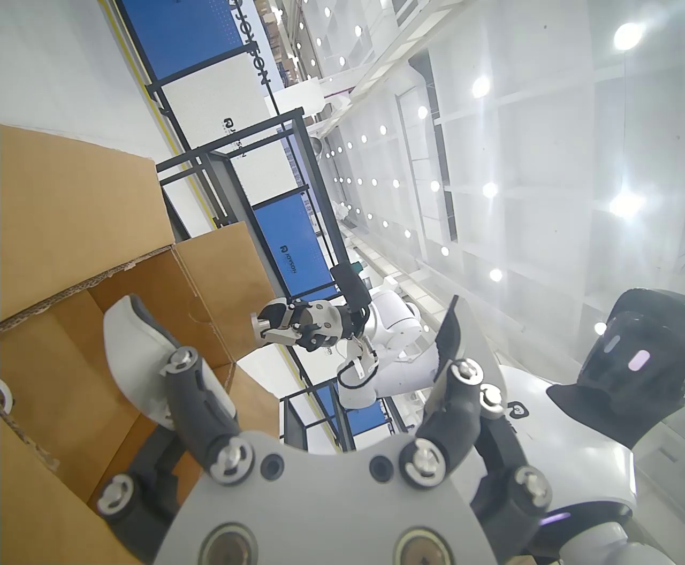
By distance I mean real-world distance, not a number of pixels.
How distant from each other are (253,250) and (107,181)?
24.3 cm

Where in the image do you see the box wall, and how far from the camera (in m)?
[59,342], 0.302 m

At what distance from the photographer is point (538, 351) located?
476.7 cm

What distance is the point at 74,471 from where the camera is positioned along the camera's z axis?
10.33 inches

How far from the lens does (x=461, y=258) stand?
5.920m

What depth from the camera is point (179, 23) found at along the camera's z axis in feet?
7.102

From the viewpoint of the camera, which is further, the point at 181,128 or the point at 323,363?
the point at 323,363

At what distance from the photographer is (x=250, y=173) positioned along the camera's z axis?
2686 millimetres

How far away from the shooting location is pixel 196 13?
2.150 meters

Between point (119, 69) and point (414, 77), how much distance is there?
16.897ft

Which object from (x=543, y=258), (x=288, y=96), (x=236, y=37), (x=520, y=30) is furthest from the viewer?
(x=288, y=96)

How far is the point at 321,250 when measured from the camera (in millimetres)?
3011

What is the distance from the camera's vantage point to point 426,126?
17.038ft

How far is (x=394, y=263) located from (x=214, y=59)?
21.412ft

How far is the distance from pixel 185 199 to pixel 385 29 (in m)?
5.132

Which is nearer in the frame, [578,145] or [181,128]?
[181,128]

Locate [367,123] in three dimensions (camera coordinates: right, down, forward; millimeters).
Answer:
(1070, -4375, 6718)

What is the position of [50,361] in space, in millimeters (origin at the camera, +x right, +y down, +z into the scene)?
(-332, 89, 281)
